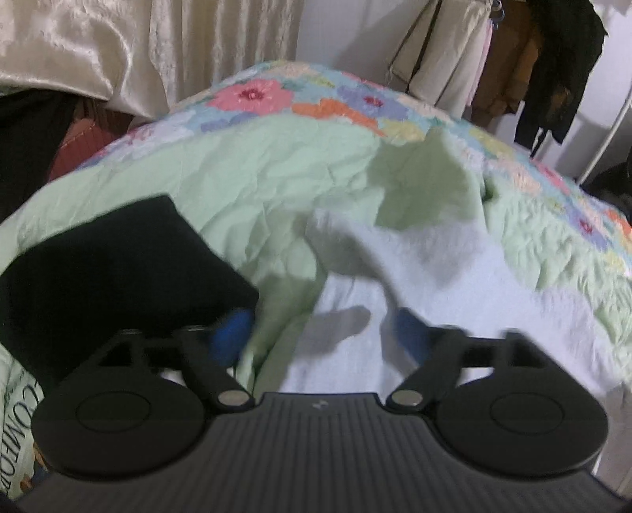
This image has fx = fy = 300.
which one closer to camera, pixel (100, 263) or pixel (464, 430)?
pixel (464, 430)

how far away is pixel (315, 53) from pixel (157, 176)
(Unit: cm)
127.0

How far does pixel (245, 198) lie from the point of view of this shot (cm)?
28.0

